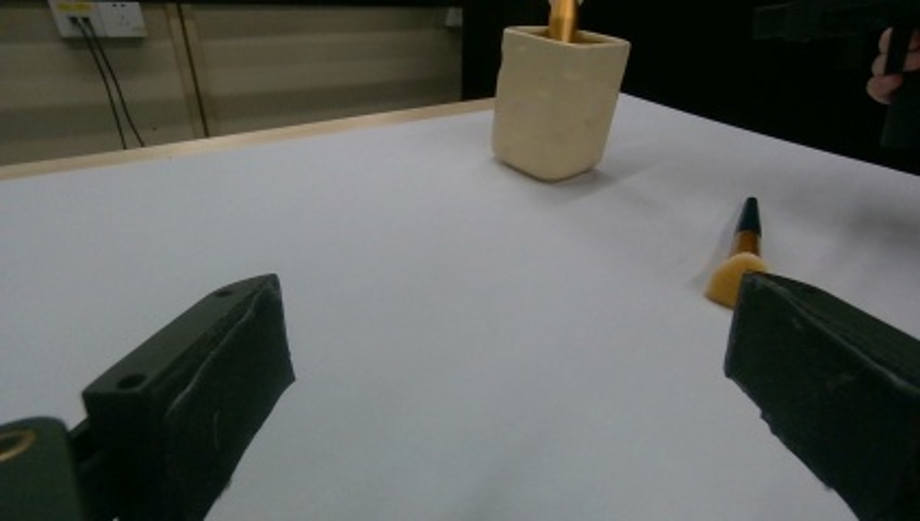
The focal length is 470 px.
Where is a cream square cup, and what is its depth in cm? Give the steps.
Location: (560, 79)
Edges: (548, 181), (566, 43)
Span in the image = sqrt((566 - 548)^2 + (181 - 43)^2) = 139 px
Physical span: about 10.4 cm
Distance = focal length * physical span / span in the image = 470 * 10.4 / 139 = 35.2 cm
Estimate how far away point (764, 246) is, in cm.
33.3
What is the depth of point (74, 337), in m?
0.210
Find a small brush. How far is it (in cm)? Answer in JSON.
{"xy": [725, 278], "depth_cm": 26.8}
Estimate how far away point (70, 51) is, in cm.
110.1
